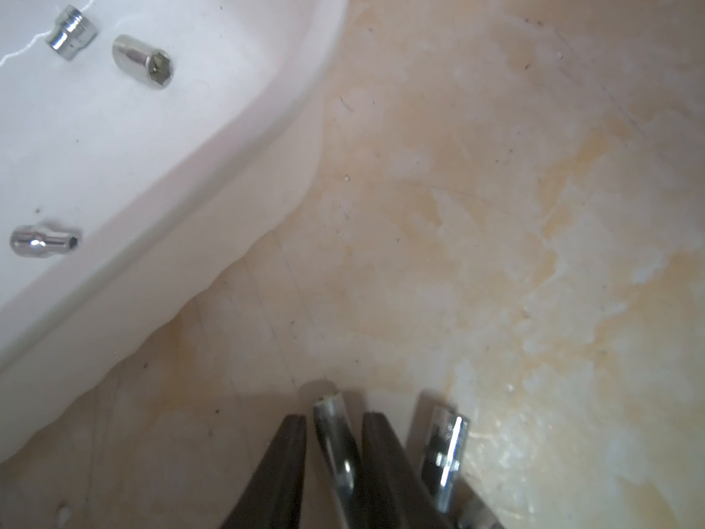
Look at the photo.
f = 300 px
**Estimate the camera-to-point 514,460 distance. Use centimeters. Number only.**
10.3

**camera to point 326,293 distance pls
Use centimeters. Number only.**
11.2

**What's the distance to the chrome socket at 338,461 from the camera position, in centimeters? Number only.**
9.6

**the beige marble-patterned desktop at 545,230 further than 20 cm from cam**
Nope.

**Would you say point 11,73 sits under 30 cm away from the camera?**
Yep.

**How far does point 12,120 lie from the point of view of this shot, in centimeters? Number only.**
11.8

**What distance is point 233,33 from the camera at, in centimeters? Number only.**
12.7

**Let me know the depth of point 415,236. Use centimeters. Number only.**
11.7

